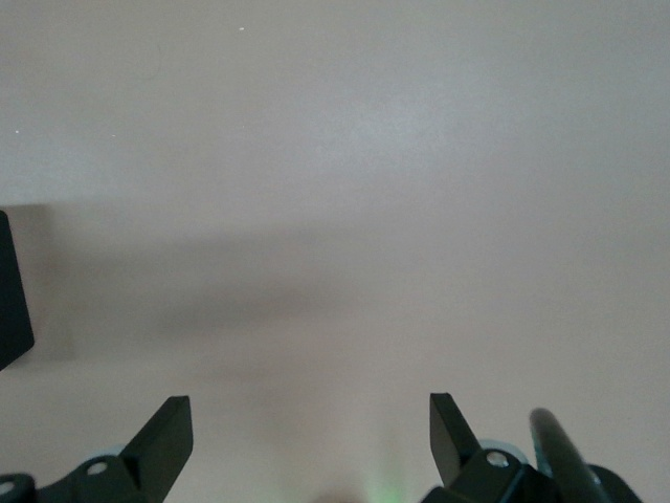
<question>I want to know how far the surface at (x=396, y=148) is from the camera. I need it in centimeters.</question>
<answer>roughly 60cm</answer>
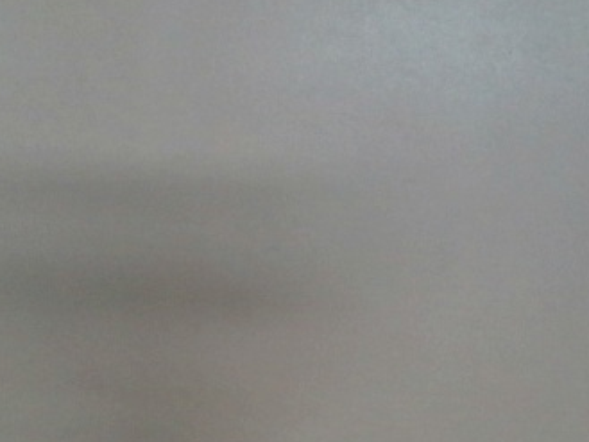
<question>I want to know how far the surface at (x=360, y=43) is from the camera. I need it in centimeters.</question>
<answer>roughly 60cm</answer>
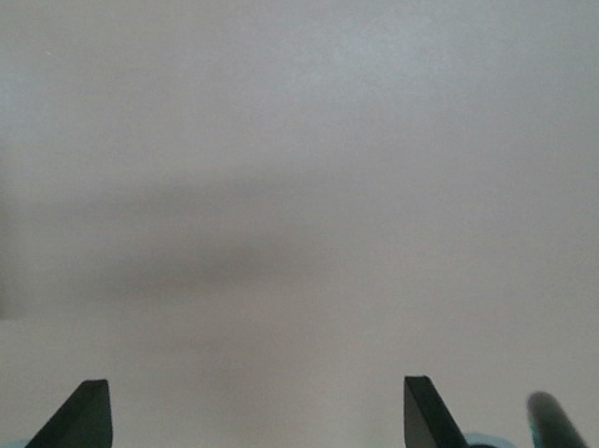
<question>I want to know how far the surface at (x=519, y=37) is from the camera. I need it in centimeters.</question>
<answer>roughly 58cm</answer>
